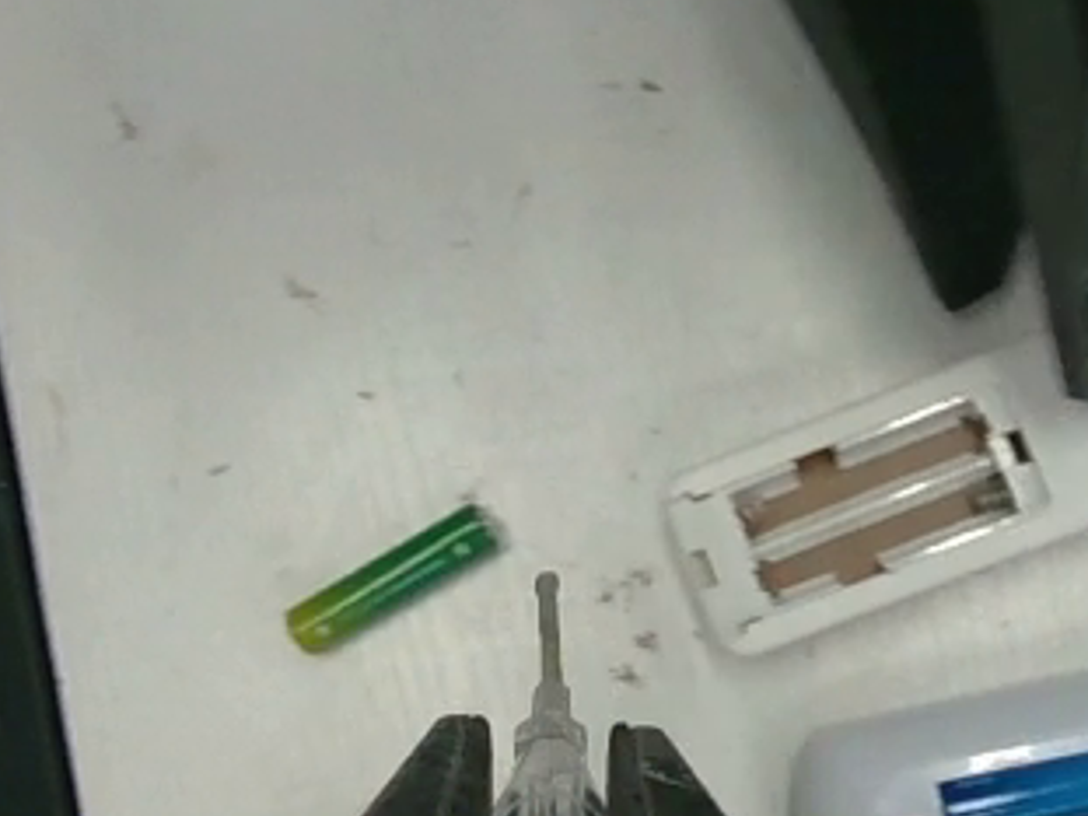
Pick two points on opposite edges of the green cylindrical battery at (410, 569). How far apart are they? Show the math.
Actual size ≈ 4.4 cm
Edge pixels: (293, 638), (490, 524)
Size in the image = √((490 − 293)² + (638 − 524)²) = 228 px
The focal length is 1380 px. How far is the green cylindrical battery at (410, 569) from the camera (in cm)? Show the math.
Depth = focal length × actual size ÷ size in the image = 1380 × 4.4 ÷ 228 = 26.6 cm
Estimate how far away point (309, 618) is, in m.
0.264
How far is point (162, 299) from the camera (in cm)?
28.1
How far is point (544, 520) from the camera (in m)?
0.267
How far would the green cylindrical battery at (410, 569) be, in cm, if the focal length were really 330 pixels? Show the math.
Depth = focal length × actual size ÷ size in the image = 330 × 4.4 ÷ 228 = 6.4 cm
